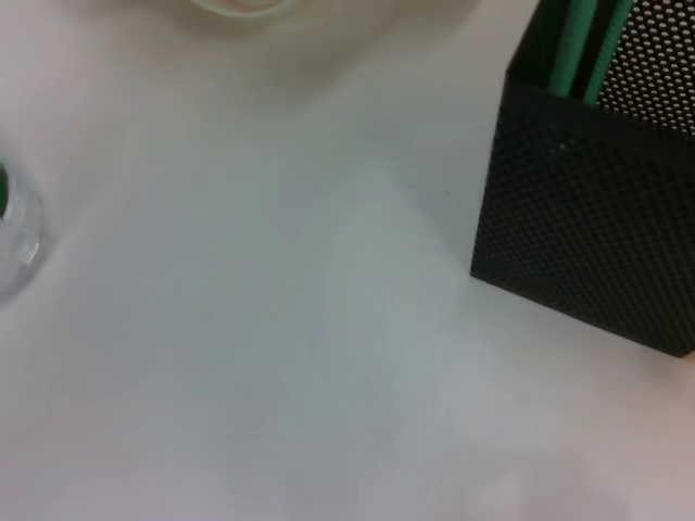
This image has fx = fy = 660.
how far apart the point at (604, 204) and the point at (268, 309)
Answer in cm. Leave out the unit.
12.0

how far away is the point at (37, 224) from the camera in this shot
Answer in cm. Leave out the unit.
23.9

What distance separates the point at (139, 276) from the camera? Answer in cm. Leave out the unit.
23.5

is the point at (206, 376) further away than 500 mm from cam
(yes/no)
no

